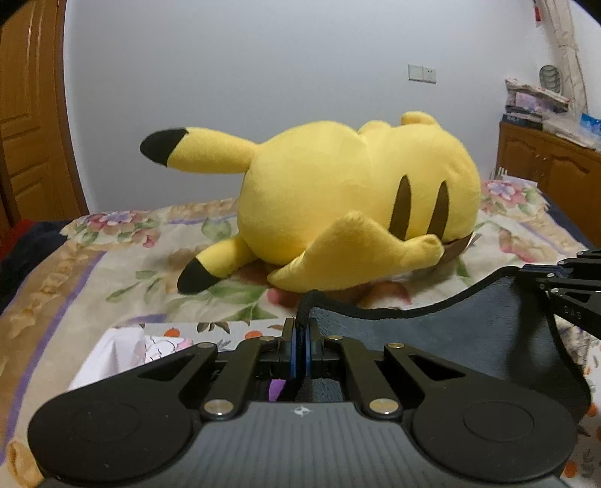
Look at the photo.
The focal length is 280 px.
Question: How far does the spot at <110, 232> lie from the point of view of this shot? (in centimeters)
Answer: 54.4

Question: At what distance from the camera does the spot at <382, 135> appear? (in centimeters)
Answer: 38.5

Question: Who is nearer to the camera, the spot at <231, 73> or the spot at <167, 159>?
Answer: spot at <167, 159>

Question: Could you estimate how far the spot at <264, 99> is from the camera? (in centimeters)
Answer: 120.1

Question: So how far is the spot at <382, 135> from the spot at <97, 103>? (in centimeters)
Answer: 158.0

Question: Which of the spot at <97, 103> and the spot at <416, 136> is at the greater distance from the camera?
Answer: spot at <97, 103>

